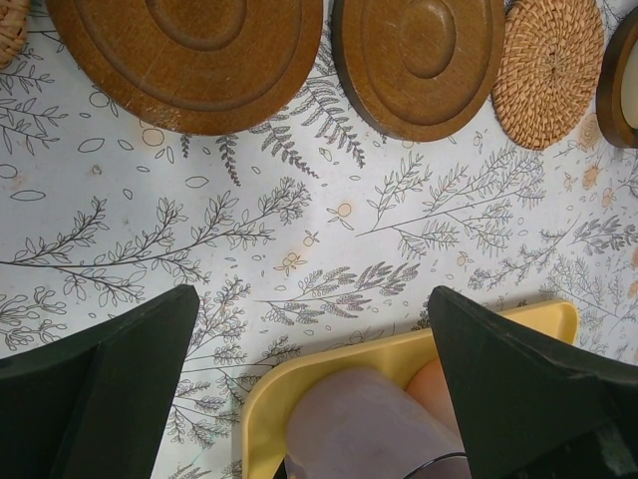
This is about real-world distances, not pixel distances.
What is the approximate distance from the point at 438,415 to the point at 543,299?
0.160 meters

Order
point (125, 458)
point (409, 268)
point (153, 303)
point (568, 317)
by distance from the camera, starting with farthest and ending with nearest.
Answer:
point (568, 317) → point (409, 268) → point (153, 303) → point (125, 458)

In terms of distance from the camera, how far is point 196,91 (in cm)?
16.3

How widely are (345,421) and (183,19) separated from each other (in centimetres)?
20.7

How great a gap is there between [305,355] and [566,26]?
27.3cm

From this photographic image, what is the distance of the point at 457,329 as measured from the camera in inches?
4.80

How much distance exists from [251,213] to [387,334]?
130 millimetres

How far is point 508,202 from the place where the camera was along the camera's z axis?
0.282m

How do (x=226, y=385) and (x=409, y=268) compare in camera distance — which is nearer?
(x=226, y=385)

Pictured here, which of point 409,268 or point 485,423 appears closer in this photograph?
point 485,423

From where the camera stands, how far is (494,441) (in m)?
0.096

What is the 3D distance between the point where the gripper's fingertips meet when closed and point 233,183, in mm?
75

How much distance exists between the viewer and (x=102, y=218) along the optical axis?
169mm

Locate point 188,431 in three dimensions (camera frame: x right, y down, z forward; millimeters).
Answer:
(-75, 105, 218)

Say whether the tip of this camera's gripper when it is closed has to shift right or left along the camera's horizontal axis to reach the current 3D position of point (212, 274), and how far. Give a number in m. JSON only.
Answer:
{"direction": "left", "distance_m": 0.052}

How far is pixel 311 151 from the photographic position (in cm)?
20.4

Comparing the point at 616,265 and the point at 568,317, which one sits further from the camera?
the point at 616,265

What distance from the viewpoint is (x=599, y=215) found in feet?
1.114

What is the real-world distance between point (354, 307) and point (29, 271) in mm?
169

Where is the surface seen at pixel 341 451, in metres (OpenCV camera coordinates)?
(0.010, 0.105, 0.195)

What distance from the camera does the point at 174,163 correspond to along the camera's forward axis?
6.94 inches

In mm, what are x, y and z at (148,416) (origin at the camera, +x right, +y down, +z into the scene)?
(-49, 48, 108)

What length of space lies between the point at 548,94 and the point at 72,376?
30.5cm

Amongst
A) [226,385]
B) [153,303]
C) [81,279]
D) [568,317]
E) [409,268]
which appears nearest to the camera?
[153,303]

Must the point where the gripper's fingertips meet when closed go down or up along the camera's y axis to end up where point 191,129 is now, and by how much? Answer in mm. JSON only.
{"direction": "up", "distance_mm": 68}

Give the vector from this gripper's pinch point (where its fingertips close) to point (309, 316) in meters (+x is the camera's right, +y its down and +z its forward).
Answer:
(-0.003, 0.024, 0.083)

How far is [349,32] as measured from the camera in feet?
0.604
